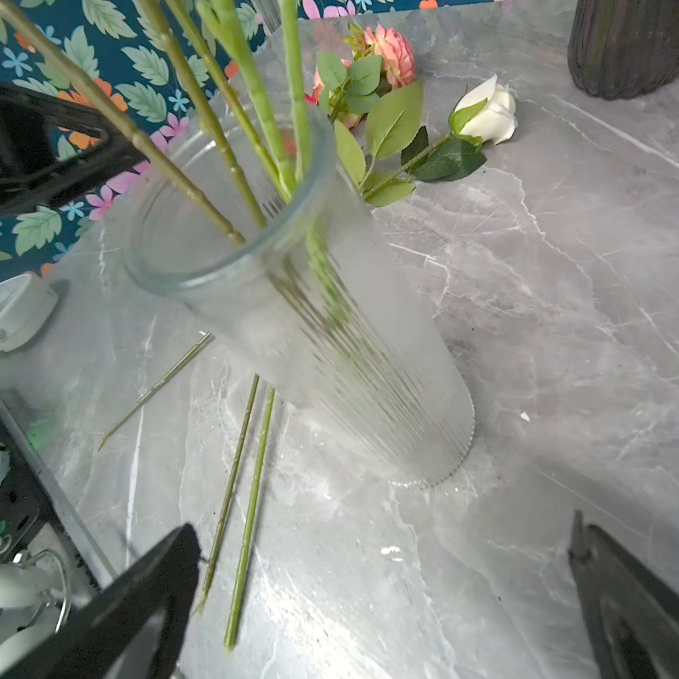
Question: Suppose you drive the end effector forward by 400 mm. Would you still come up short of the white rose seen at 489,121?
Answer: no

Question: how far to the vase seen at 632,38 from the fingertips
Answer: 400 mm

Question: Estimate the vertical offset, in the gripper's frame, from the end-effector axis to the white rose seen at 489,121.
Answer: up: 89 mm

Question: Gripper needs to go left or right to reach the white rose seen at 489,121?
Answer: right

